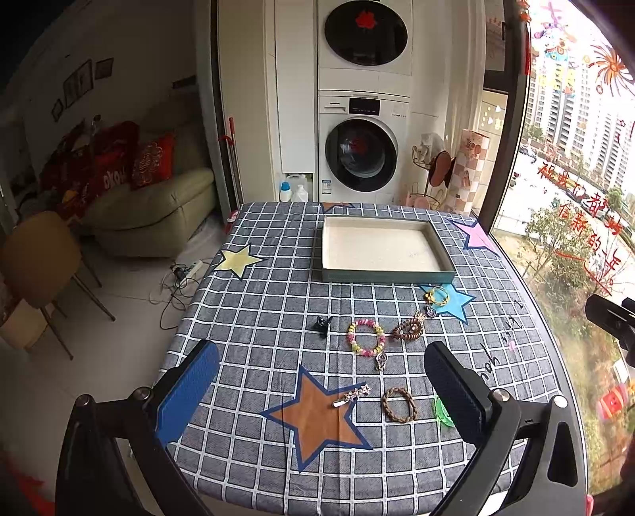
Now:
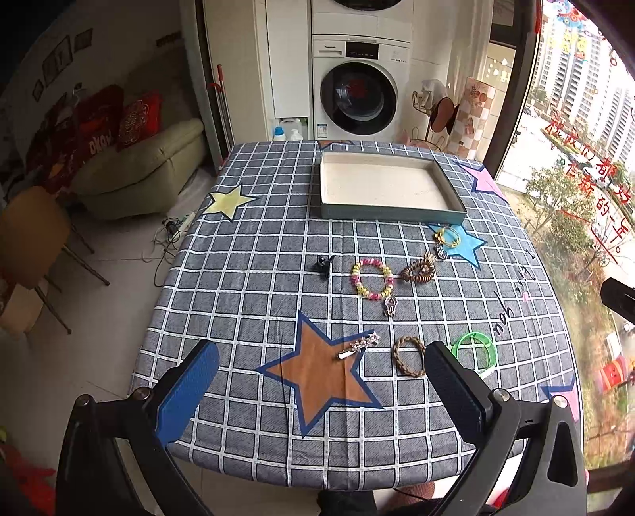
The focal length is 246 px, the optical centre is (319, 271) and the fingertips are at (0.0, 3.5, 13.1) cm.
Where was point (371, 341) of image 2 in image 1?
[363, 391]
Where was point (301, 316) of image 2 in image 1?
[301, 369]
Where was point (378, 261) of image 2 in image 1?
[372, 321]
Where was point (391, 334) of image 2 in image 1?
[381, 386]
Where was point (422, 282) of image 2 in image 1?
[411, 339]
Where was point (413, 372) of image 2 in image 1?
[401, 418]
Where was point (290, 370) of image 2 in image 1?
[290, 415]
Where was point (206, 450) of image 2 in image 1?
[210, 479]
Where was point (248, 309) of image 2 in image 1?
[255, 361]
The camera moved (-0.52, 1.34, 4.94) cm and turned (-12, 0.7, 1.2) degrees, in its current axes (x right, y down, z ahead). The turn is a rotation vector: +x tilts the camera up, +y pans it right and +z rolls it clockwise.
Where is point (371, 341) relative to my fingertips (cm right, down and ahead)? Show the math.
In image 1: (363, 391)
Lens distortion: too large to triangulate
Depth by eye ≈ 30.4 cm
Right of the camera ≈ 6.7 cm
Down from the camera ≈ 9.0 cm
From the fingertips = (right, down, depth) - fingertips = (6.7, 9.0, 30.4) - (0.0, 3.5, 13.1) = (6.7, 5.5, 17.3) cm
If I closed now, would that point be between the fingertips? no
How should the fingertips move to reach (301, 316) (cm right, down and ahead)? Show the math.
In image 1: (301, 369)
Lens distortion: small
Without the rotation = (301, 369) rotated by (12, -0.7, -1.2) degrees = (301, 314)
Parallax in y = 314 - 316 = -2 px, too small to triangulate
Depth by eye ≈ 33.1 cm
Right of the camera ≈ -2.5 cm
Down from the camera ≈ 6.2 cm
From the fingertips = (right, down, depth) - fingertips = (-2.5, 6.2, 33.1) - (0.0, 3.5, 13.1) = (-2.5, 2.7, 20.0) cm
If I closed now, would that point be between the fingertips? no
